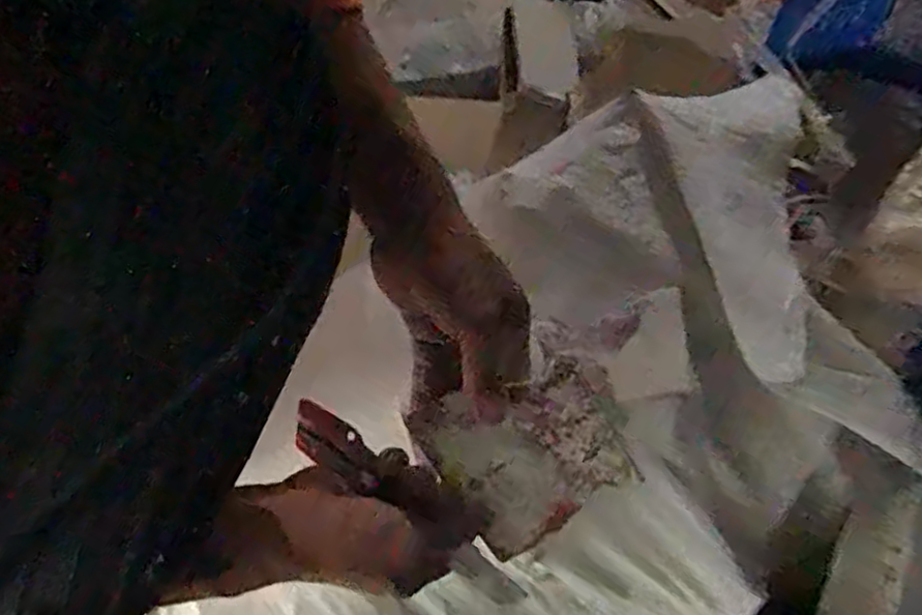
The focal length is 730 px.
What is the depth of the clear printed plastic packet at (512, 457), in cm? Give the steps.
Edges: (441, 476), (605, 371)
True size ≈ 12.0 cm
Apparent size = √((605 - 441)² + (476 - 371)²) = 195 px
Depth = focal length · true size / apparent size = 730 · 12.0 / 195 = 44.9 cm
